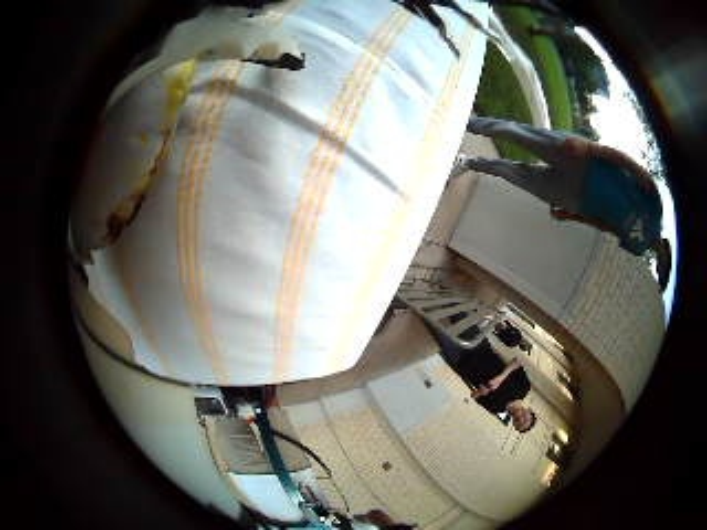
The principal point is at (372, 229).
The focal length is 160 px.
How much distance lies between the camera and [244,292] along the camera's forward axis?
8.4 cm

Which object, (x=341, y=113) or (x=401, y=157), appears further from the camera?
(x=401, y=157)

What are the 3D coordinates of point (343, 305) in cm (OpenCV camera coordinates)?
(-2.1, 5.2, 13.1)

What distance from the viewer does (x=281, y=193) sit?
0.246 feet

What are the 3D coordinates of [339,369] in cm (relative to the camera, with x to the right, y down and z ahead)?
(-3.9, 16.5, 18.1)

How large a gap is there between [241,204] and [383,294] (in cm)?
13.1

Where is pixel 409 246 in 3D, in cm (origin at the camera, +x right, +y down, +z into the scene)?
(3.4, 0.3, 14.0)

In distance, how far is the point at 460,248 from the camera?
1431 millimetres

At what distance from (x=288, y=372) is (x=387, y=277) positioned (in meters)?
0.149

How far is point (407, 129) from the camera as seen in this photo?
9.2 cm

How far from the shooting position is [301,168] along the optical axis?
75 mm

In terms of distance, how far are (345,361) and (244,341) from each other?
127 mm

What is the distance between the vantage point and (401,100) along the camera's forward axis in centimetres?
8.1

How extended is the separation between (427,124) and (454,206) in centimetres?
145.8

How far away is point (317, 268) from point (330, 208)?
0.129ft

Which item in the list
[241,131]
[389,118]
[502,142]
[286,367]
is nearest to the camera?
[241,131]

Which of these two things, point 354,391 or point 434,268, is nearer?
point 434,268

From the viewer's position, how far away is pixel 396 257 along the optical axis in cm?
13.7

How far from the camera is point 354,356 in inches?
7.16

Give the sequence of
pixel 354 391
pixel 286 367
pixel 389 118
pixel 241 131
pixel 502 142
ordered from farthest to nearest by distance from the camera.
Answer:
1. pixel 354 391
2. pixel 502 142
3. pixel 286 367
4. pixel 389 118
5. pixel 241 131

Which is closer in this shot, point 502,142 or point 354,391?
point 502,142

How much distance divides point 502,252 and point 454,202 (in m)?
0.592

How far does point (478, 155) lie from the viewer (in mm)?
1235
